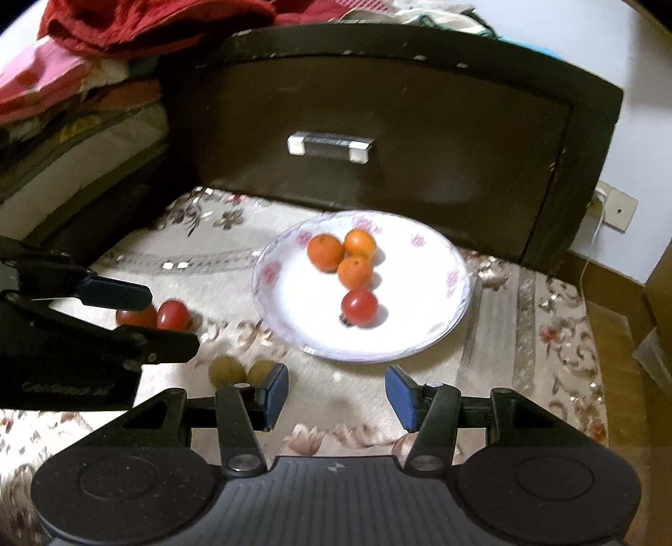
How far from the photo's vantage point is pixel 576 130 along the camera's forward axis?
0.180 m

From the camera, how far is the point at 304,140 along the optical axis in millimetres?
292

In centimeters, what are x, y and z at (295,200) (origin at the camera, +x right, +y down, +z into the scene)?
(-5.4, -12.1, 37.6)

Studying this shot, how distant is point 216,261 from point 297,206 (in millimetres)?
124

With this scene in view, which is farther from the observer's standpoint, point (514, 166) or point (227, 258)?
point (227, 258)

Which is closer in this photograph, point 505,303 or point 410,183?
point 505,303

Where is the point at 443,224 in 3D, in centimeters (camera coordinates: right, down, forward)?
(11.1, -7.6, 31.1)

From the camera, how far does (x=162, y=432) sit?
0.060m

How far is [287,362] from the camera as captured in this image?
0.755ft

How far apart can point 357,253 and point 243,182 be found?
21.4 cm

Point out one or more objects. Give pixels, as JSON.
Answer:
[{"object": "cable", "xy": [594, 243]}, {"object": "white floral plate", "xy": [424, 349]}]

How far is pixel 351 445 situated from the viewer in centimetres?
18.2

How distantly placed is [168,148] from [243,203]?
0.605 ft

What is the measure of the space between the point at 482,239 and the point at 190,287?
30.4 centimetres

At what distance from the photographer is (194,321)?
0.256 metres

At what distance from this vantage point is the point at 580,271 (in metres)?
0.605

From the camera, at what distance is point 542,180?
229 mm
